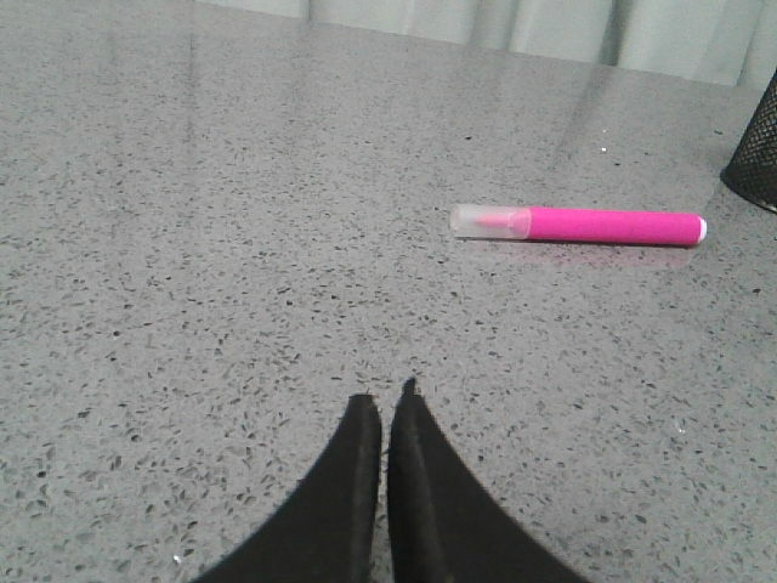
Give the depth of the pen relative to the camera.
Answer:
0.29 meters
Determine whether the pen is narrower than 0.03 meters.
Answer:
yes
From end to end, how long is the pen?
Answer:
0.13 meters
